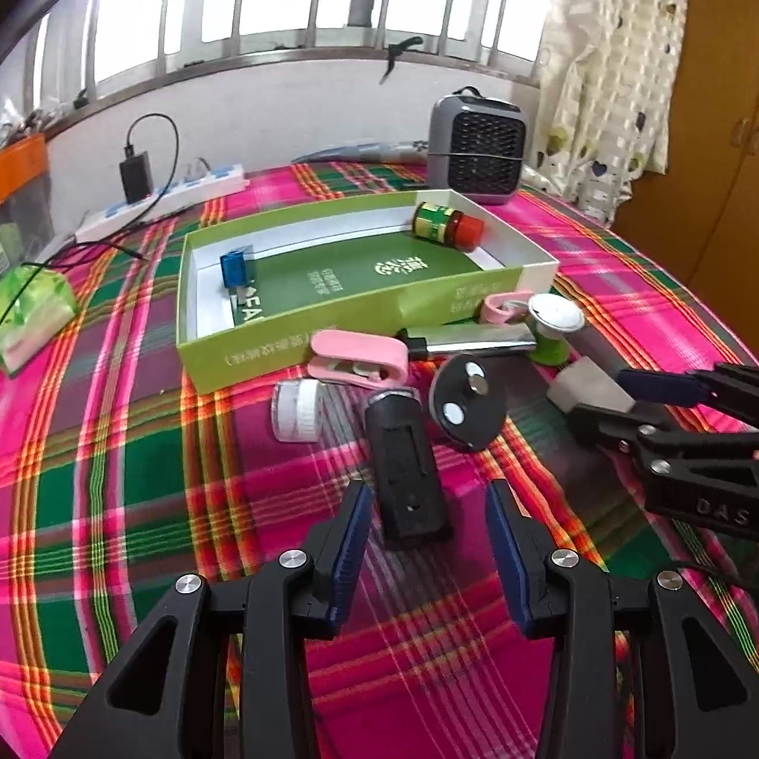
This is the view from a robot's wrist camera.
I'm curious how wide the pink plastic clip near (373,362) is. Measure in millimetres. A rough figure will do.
26
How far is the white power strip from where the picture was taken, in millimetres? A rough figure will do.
346
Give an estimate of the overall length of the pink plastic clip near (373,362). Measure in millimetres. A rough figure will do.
44
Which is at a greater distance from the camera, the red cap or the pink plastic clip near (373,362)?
red cap
